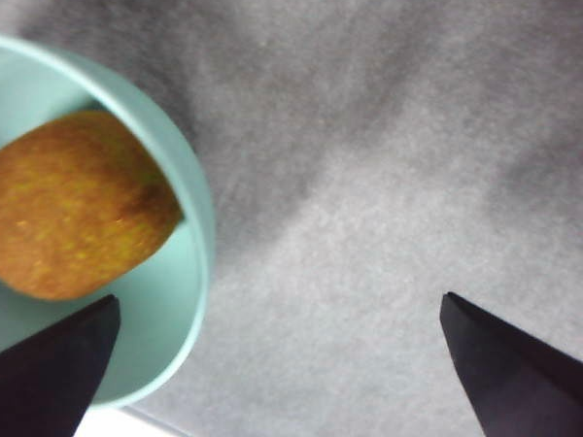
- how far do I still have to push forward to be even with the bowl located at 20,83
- Around 4.2 cm.
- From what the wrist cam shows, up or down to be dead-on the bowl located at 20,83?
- Up.
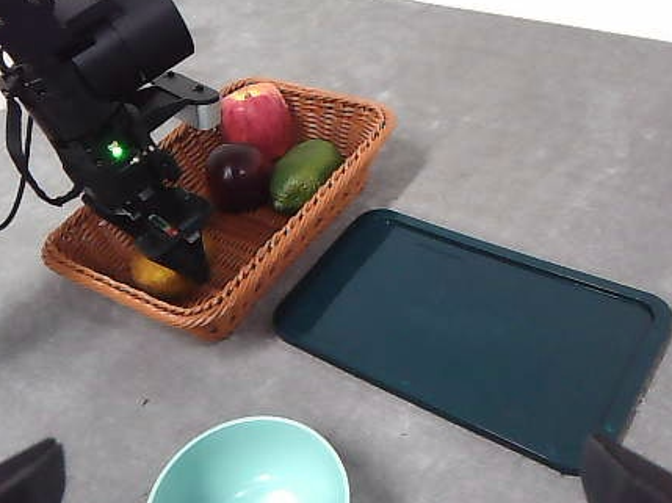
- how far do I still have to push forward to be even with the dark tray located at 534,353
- Around 35.1 cm.
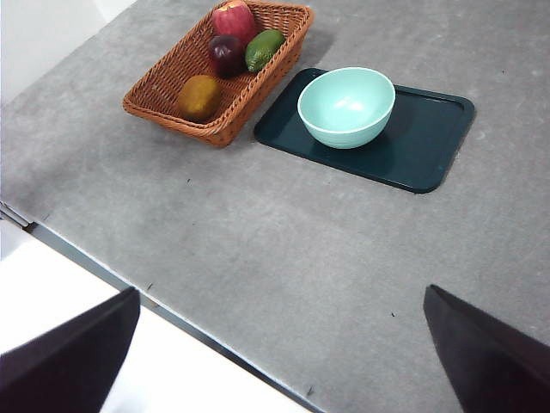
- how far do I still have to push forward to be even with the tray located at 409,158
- Around 36.5 cm.
